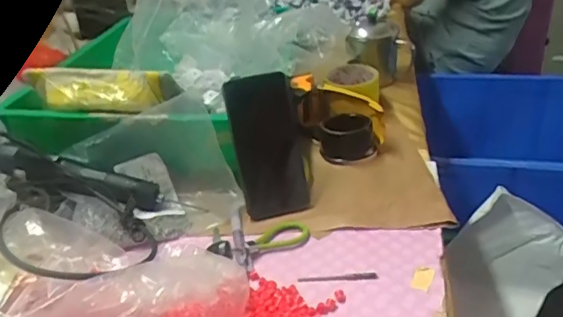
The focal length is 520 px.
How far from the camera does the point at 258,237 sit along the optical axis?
24.49 inches

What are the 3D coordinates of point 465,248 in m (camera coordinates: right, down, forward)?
(0.319, 0.156, 0.907)

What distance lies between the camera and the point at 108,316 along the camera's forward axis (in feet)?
1.353

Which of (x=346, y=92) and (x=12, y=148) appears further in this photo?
(x=346, y=92)

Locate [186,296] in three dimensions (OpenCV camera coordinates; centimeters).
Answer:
(-8.2, 11.8, 44.7)

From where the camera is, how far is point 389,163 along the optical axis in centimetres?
73.0

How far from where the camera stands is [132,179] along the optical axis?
2.199 ft

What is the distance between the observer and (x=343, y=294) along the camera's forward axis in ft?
1.669

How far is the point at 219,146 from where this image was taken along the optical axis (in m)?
0.661

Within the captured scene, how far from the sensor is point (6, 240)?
1.618 ft

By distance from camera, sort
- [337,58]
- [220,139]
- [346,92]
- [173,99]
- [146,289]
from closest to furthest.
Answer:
[146,289], [220,139], [173,99], [346,92], [337,58]

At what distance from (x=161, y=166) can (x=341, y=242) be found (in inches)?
10.52

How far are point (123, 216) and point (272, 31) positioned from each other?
0.396 metres

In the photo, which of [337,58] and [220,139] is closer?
[220,139]

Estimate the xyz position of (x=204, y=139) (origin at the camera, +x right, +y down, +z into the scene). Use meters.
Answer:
(-0.098, -0.025, 0.663)

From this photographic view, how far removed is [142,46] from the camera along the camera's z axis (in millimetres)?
928

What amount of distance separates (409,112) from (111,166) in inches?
19.89

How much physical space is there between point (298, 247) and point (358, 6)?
5.042 feet

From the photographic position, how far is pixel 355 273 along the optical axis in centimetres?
53.7

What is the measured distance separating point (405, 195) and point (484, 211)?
33.0 cm

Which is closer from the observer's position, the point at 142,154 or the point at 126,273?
the point at 126,273

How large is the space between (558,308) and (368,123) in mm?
407

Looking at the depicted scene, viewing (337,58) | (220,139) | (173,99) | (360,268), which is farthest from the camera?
(337,58)
